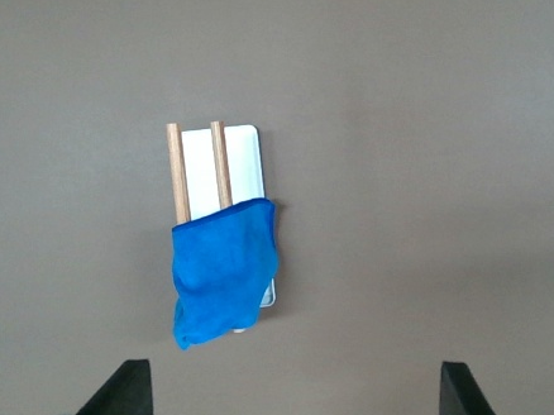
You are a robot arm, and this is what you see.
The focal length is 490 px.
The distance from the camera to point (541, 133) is 613 mm.
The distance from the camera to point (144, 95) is 668 mm.
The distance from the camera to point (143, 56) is 664 mm.
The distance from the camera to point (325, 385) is 670 mm.
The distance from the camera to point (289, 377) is 675 mm.
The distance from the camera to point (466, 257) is 636 mm.
